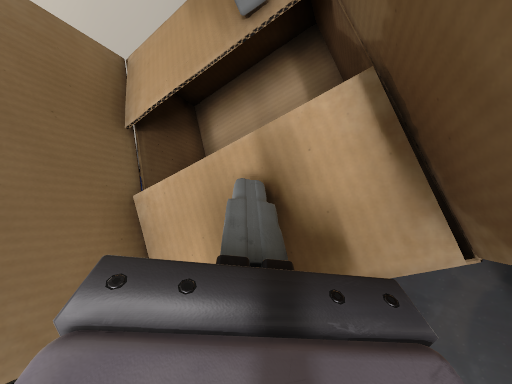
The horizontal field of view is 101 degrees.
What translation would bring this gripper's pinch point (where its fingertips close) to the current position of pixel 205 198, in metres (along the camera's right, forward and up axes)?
(-0.037, 0.027, -0.003)

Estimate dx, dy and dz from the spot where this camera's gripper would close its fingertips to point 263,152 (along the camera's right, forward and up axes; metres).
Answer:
(0.012, 0.005, 0.033)

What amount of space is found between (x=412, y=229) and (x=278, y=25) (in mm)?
317

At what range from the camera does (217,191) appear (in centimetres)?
17.5

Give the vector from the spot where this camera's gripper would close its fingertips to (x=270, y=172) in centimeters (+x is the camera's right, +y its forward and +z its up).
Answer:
(1.7, 0.3, 1.7)

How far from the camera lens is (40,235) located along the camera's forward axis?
6.02 inches

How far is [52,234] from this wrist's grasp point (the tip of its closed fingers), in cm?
14.9

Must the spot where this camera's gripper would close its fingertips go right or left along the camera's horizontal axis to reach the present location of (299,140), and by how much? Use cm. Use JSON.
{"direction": "right", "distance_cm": 3.7}

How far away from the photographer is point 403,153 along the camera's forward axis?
0.12m

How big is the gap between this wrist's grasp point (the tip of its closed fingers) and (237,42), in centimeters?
13.3

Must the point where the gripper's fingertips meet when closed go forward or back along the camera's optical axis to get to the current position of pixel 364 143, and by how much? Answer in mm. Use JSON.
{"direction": "back", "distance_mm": 23}

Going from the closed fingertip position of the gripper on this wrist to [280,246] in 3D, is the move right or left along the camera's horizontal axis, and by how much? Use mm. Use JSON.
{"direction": "right", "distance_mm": 17}

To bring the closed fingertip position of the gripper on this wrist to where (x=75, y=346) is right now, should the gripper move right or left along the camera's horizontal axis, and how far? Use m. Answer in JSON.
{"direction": "left", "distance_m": 0.028}

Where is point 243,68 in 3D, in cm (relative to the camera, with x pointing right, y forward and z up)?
(-2.1, 35.0, 20.5)

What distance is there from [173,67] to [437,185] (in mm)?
246

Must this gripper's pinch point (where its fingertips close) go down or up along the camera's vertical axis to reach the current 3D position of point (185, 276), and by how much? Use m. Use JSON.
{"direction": "down", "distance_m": 0.021}

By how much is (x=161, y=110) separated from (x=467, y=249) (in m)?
0.36

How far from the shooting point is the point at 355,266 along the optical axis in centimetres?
13.2

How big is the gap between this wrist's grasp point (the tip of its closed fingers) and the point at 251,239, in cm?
6.3

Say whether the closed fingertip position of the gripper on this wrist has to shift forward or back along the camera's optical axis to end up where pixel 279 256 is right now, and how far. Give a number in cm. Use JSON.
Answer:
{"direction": "back", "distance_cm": 6.8}
